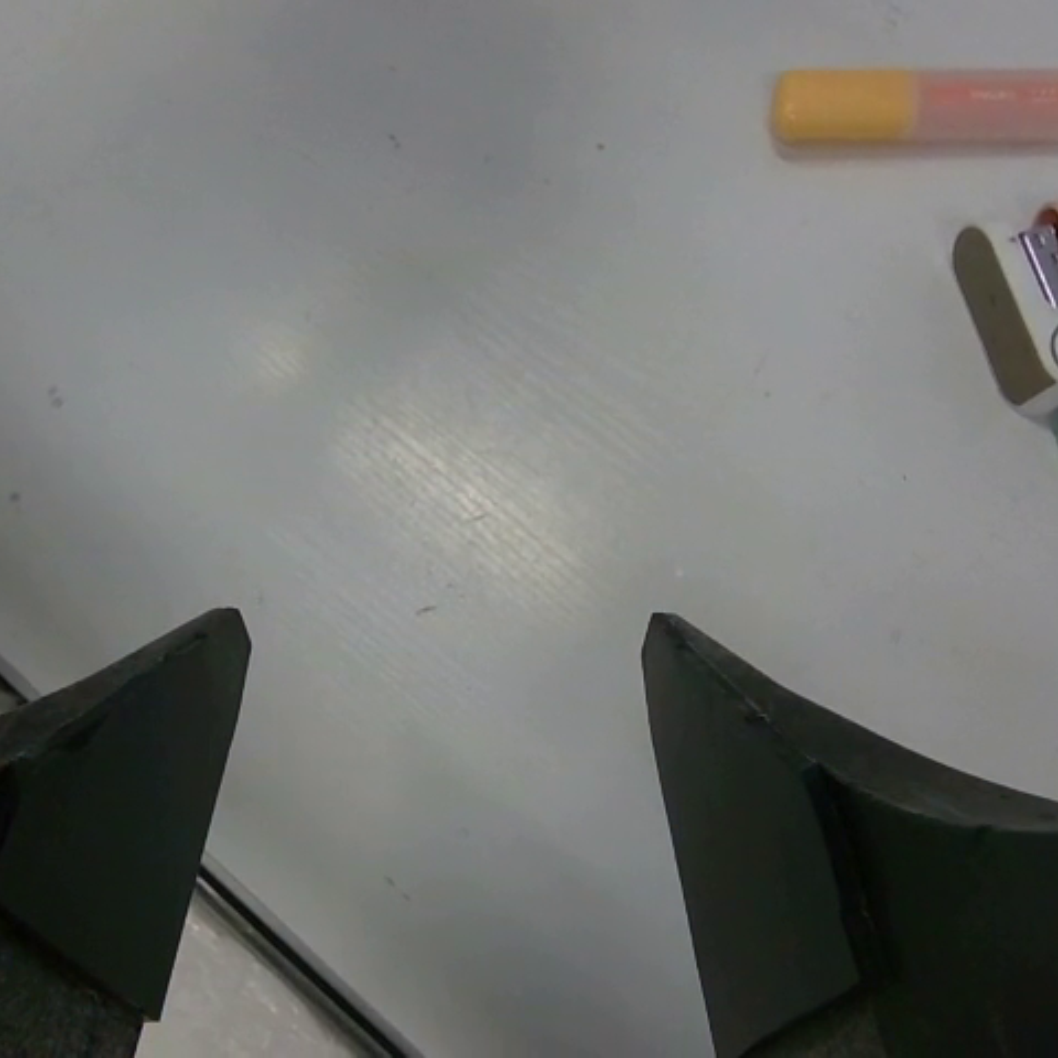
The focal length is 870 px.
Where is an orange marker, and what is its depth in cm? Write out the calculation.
Position in the image: (823, 109)
Edges: (957, 71), (957, 142)
Span in the image = 142 − 71 = 71 px
Actual span ≈ 2.3 cm
Depth = focal length × actual span ÷ span in the image = 870 × 2.3 ÷ 71 = 28.2 cm
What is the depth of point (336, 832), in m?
0.281
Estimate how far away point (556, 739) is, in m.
0.278
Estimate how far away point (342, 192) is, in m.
0.323
